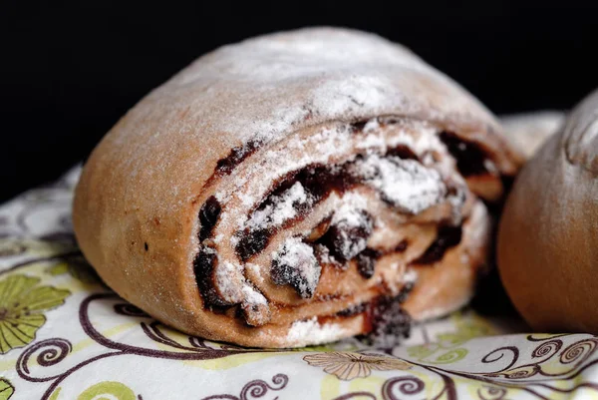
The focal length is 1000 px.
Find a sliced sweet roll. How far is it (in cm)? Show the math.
Location: (297, 192)
Endpoints: (74, 215), (516, 168)
Size in the image = sqrt((516 - 74)^2 + (215 - 168)^2) = 444 px
Actual size ≈ 10.9 cm
Distance = focal length * actual size / size in the image = 1000 * 10.9 / 444 = 24.5 cm
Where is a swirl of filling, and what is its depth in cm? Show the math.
Location: (344, 222)
Endpoints: (194, 261), (502, 187)
Size in the image = sqrt((502 - 194)^2 + (261 - 187)^2) = 317 px
Actual size ≈ 7.8 cm
Distance = focal length * actual size / size in the image = 1000 * 7.8 / 317 = 24.6 cm
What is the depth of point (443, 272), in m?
0.271
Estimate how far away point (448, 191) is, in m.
0.264
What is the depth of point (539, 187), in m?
0.258
